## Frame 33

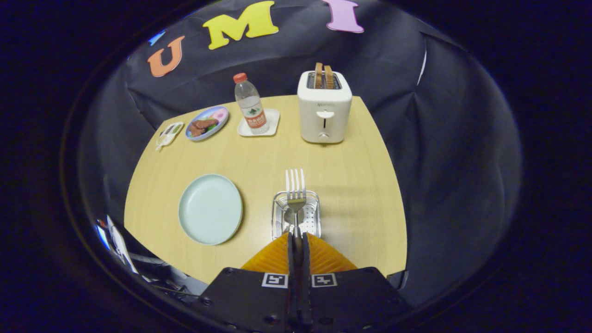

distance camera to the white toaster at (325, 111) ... 11.9 inches
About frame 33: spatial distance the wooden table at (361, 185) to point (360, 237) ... 5.7 inches
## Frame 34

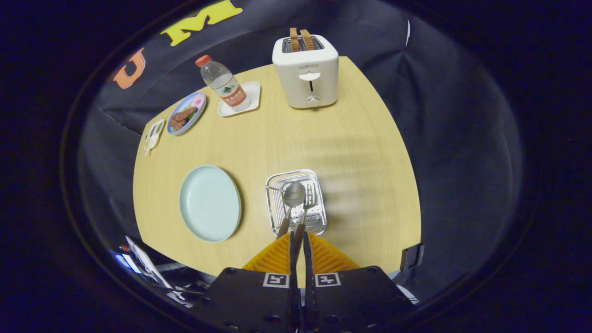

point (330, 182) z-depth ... 11.5 inches
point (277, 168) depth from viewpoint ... 12.4 inches
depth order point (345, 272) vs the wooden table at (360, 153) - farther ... the wooden table at (360, 153)
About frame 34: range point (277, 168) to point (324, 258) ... 9.8 inches
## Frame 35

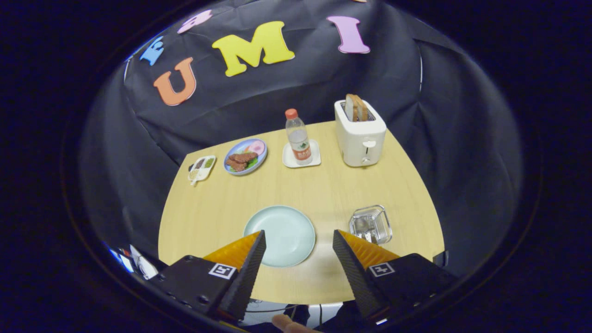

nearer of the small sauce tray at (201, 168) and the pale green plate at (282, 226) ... the pale green plate
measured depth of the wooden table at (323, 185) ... 18.2 inches
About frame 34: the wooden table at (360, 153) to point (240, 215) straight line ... 11.7 inches
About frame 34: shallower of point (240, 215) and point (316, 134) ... point (240, 215)
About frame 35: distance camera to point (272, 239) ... 14.3 inches
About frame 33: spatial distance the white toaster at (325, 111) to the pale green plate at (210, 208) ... 15.1 inches
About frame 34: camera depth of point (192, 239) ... 11.3 inches
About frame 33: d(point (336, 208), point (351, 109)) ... 17.0 inches
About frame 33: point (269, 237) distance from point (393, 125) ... 36.7 inches
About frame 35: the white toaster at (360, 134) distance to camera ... 14.1 inches
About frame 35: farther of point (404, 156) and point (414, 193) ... point (404, 156)
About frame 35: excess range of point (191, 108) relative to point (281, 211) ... 8.1 inches
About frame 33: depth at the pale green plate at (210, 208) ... 12.4 inches
